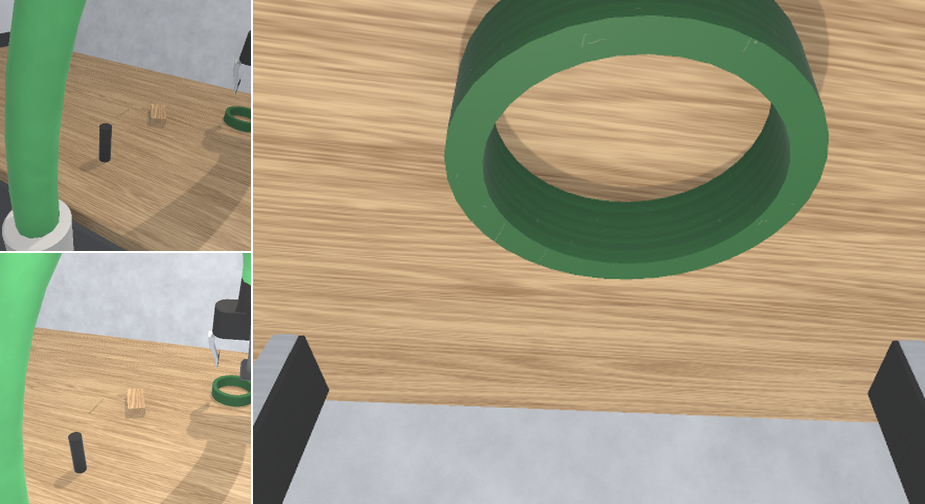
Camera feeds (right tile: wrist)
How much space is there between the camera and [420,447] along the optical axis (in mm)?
500

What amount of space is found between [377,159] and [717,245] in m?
0.102

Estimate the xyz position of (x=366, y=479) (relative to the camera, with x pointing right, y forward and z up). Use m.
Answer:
(-0.168, 0.482, -0.171)

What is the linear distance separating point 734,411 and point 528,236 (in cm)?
22.9

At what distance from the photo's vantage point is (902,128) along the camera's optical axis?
172 millimetres

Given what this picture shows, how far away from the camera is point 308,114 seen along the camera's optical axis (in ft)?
0.553

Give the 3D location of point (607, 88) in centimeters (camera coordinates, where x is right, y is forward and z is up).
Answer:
(0.5, 16.1, 4.3)

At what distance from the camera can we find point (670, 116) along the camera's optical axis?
0.169m

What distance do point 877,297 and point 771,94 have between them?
15.3cm

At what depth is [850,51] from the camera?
0.150 meters

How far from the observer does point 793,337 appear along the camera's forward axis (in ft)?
0.917

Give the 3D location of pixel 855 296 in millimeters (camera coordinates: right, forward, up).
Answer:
(110, 250, -18)

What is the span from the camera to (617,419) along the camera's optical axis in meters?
0.538

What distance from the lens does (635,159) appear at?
0.599 feet

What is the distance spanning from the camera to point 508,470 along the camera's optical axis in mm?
501
